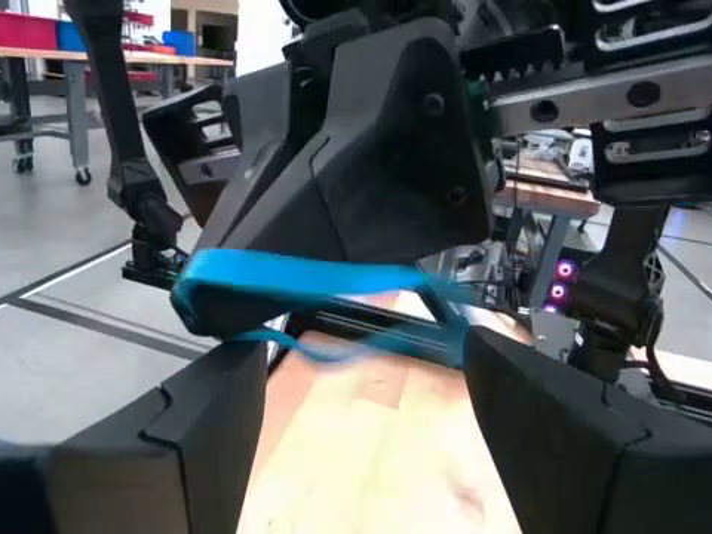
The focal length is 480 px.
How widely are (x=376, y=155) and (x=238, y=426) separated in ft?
0.23

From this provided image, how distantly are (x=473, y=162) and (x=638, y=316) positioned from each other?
18.54 inches

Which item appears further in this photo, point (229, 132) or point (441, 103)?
point (229, 132)

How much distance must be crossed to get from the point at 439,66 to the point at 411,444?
0.42 m

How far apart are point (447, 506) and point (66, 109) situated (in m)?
4.50

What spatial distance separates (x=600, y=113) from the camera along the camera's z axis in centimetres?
11.5

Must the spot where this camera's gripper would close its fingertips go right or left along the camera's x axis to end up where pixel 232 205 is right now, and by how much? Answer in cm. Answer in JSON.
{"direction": "left", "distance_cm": 3.1}

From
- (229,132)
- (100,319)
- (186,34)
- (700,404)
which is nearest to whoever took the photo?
(229,132)

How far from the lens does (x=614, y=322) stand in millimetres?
523

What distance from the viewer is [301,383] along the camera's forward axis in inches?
20.99

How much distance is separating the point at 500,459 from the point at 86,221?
3524 mm

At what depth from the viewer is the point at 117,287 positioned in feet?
7.76

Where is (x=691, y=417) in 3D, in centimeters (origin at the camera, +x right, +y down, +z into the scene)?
(37.0, 16.7, 55.4)

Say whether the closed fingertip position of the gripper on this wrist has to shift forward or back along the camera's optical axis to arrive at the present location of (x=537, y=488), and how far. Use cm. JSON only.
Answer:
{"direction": "back", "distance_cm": 3.0}

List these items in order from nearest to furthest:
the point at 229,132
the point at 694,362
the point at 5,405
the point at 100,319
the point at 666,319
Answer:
the point at 229,132 < the point at 694,362 < the point at 5,405 < the point at 100,319 < the point at 666,319

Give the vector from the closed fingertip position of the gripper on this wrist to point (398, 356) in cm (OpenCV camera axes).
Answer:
(4.8, 9.4, 50.1)

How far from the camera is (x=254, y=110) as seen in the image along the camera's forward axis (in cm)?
13.3

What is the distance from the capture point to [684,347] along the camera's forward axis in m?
2.55

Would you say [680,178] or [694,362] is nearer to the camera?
[680,178]

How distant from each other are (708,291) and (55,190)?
473.5 centimetres

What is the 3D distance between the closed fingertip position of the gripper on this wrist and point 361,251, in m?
0.02

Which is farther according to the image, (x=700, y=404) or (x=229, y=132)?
(x=700, y=404)

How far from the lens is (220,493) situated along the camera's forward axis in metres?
0.07

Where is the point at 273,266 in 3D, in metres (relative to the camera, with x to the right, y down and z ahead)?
(-0.017, 0.000, 0.096)

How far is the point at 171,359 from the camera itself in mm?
1868

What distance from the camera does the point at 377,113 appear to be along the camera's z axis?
0.354ft

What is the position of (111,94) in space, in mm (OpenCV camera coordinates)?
(-314, -222, 596)
